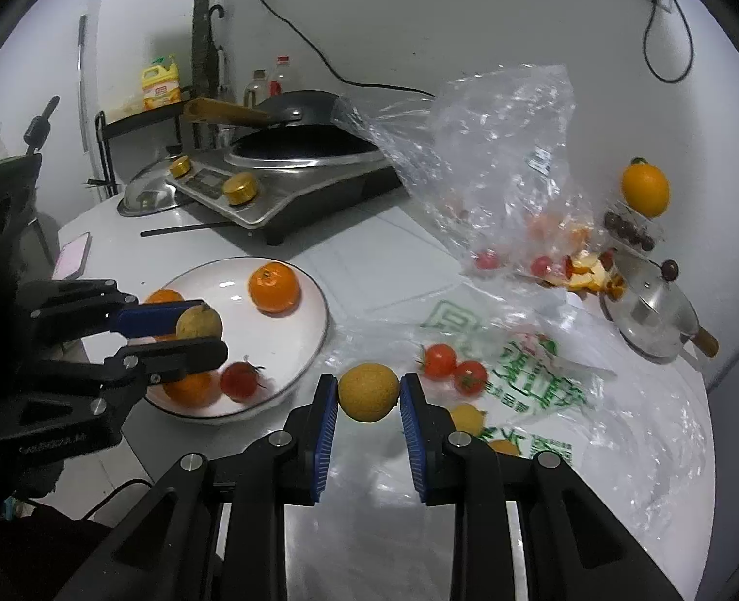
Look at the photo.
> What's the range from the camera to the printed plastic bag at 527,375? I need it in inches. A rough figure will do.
9
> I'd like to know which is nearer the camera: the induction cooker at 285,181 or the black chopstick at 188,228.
induction cooker
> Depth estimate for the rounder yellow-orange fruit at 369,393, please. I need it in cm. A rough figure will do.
11
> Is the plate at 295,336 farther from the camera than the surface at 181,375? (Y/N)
Y.
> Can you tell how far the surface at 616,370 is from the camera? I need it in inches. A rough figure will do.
7
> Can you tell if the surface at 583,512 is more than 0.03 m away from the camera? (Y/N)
Y.
